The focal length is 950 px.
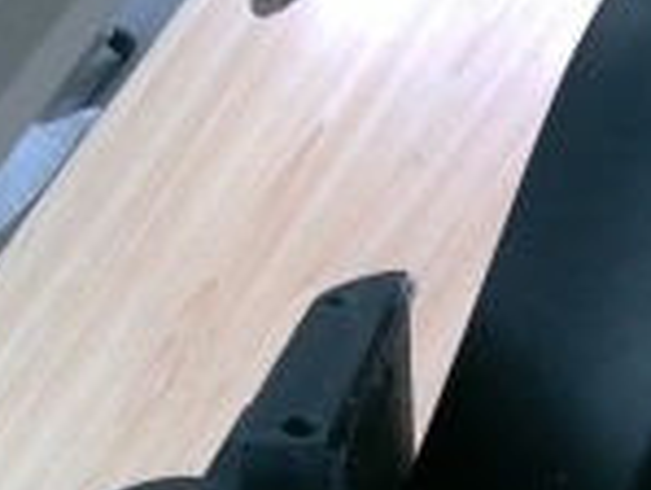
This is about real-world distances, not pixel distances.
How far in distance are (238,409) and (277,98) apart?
14.5cm

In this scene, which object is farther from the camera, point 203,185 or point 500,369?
point 203,185

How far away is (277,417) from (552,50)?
9.85 inches

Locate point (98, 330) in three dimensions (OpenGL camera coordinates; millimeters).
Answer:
(-90, -35, -413)

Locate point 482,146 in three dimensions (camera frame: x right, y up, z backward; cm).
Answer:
(5.1, 3.2, -30.3)

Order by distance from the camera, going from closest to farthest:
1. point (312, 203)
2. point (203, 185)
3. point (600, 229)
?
1. point (600, 229)
2. point (312, 203)
3. point (203, 185)

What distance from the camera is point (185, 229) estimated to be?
1.334 ft

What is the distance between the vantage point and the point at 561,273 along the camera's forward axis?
3.34 inches

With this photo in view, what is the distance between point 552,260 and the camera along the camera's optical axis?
86mm

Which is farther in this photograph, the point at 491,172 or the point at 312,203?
the point at 312,203

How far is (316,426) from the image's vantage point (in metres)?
0.07

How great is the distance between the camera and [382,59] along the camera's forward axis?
1.215ft

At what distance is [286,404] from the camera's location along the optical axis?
3.13 inches

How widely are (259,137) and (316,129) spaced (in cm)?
3.4

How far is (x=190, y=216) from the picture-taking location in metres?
0.41

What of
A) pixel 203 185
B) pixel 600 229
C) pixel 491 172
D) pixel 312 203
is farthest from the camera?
pixel 203 185

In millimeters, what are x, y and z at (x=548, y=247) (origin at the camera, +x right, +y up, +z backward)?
(21, 0, -87)

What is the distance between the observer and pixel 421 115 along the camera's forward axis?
335 millimetres

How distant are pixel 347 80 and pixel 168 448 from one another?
0.15 m

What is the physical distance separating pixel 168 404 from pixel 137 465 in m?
0.02

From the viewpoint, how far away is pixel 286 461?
0.07 m
